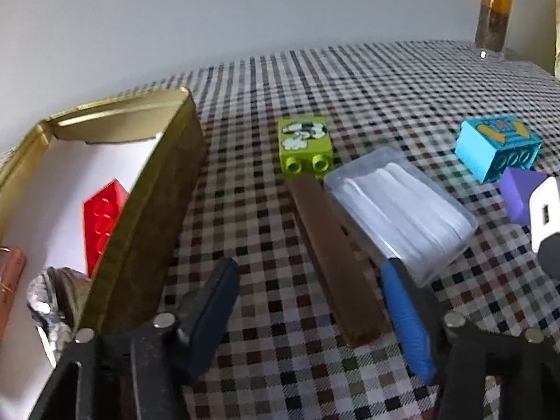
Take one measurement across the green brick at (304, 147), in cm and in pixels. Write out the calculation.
Real size ≈ 3.2 cm
Endpoints: (278, 148), (332, 146)
Size in the image = √((332 − 278)² + (148 − 146)²) = 54 px
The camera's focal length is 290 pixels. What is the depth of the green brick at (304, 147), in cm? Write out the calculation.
Distance = focal length × real size ÷ size in the image = 290 × 3.2 ÷ 54 = 17.2 cm
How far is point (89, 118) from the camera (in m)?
0.200
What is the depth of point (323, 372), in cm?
10.7
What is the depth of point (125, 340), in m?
0.066
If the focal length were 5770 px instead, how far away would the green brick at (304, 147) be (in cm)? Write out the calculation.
Distance = focal length × real size ÷ size in the image = 5770 × 3.2 ÷ 54 = 341.9 cm
